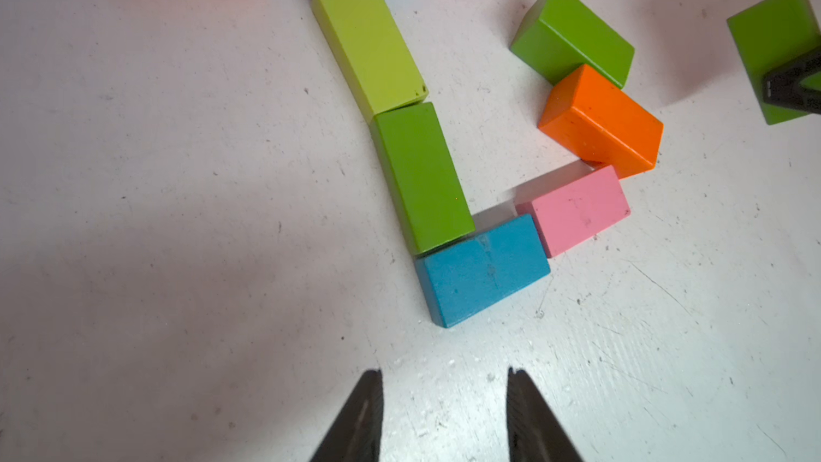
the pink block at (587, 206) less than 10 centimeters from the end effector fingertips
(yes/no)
No
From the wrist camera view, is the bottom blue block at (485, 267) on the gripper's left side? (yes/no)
No
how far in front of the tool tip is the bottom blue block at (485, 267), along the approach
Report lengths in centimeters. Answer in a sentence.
It's 6.8 centimeters.
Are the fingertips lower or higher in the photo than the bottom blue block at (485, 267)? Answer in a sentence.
The fingertips are lower in the photo.
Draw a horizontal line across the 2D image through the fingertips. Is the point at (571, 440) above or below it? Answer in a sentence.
The point at (571, 440) appears below the fingertips in the 2D image.
